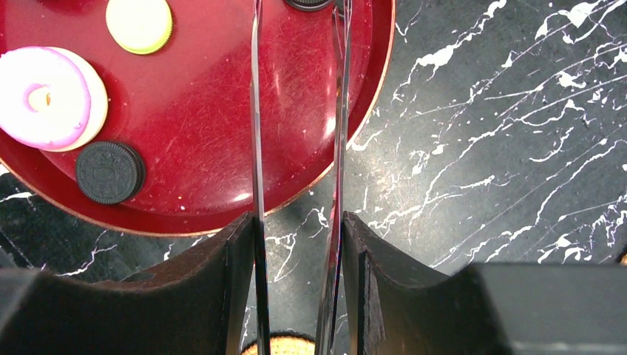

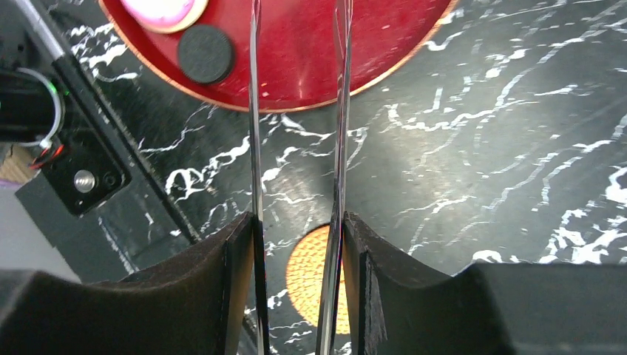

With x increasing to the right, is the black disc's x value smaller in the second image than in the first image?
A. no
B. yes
A.
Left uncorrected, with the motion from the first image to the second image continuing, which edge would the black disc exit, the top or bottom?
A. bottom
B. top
B.
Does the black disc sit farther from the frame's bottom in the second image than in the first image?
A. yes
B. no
A.
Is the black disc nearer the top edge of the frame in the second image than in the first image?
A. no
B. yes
B.
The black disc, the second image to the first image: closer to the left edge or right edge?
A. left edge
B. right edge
A.
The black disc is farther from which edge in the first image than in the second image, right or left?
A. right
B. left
A.
